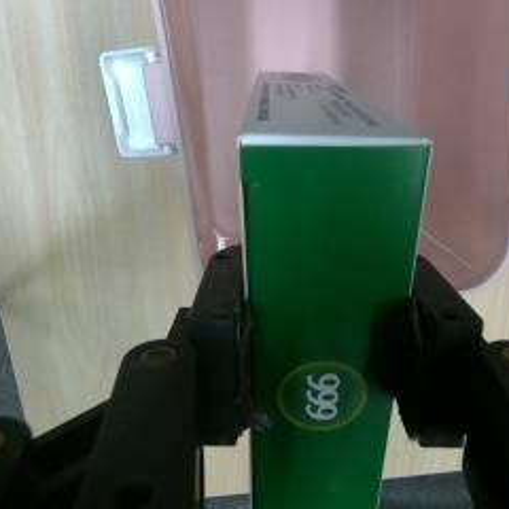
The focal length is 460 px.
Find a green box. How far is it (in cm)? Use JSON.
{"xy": [334, 158], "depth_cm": 7.2}
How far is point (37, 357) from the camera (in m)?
0.360
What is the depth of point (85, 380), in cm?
37.3
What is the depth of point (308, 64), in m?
0.308
